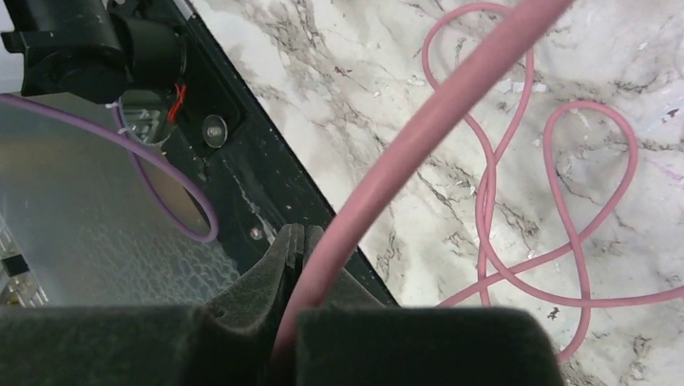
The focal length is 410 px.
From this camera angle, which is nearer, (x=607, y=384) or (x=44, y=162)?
(x=607, y=384)

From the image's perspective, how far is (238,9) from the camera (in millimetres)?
341

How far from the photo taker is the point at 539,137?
258 millimetres

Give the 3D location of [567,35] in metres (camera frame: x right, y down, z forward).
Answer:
(0.130, -0.091, 0.241)

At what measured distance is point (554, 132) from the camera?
254mm

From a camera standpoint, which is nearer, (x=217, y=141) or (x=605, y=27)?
(x=605, y=27)

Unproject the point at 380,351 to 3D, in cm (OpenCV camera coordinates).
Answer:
(0.3, 1.2, 3.2)

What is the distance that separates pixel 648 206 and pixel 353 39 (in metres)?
0.21

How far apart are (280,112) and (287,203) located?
7.8 cm

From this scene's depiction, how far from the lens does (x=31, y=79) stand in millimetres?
252

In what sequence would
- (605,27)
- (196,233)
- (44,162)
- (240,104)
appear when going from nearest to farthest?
(605,27)
(240,104)
(196,233)
(44,162)

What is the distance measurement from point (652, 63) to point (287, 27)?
0.24 m

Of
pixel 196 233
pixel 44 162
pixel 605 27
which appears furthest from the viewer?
pixel 44 162

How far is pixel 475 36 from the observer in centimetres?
26.3

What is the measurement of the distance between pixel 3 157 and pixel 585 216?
0.73 meters

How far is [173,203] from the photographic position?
0.42 metres

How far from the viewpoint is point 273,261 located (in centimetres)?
10.5

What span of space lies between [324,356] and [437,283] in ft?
0.96

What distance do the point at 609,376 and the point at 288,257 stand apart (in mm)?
262

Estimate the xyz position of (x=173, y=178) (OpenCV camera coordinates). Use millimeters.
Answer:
(-173, -15, 412)

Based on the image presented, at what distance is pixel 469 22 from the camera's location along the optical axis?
0.862ft

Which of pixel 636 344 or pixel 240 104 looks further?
pixel 240 104

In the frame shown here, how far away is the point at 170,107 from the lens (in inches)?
15.24
